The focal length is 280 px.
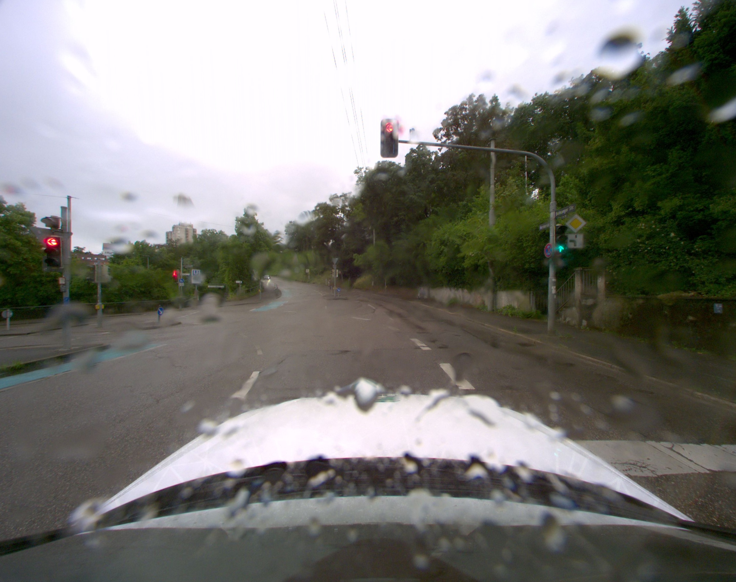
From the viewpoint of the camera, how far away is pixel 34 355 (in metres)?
7.22

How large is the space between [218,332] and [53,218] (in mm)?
5408

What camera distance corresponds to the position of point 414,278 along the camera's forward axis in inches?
1243

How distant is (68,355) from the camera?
23.5ft

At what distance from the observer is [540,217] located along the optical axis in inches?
437

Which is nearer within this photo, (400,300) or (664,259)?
(664,259)

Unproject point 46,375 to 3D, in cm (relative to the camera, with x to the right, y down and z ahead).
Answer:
(-658, 171, 555)

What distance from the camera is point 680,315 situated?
20.9 ft

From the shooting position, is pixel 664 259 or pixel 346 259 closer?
pixel 664 259

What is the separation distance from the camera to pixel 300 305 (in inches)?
898

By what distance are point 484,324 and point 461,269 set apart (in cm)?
888

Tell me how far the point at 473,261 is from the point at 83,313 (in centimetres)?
2922

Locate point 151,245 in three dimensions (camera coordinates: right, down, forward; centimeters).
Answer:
(-5640, -1105, 7008)

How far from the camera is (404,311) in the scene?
16.6 meters

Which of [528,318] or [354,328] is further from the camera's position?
[528,318]

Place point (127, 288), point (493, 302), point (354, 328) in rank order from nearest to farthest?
point (354, 328), point (493, 302), point (127, 288)

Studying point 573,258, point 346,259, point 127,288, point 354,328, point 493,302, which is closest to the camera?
point 354,328

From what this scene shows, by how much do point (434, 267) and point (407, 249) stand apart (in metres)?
5.38

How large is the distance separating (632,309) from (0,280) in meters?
38.7

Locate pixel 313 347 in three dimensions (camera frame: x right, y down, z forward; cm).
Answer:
(-157, 151, 722)

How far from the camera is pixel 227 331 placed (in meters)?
10.6

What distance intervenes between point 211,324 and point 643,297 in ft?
52.3

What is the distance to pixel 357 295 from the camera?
114ft
